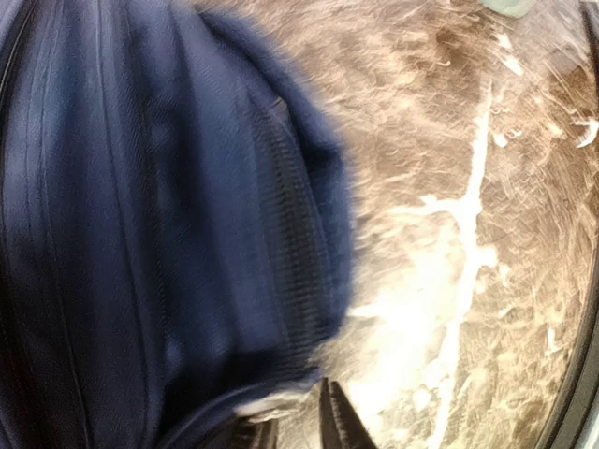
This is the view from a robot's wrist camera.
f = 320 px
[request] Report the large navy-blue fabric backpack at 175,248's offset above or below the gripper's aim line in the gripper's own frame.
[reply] Up by 1.1 inches.
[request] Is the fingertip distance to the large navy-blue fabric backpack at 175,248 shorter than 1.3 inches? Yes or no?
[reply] No.
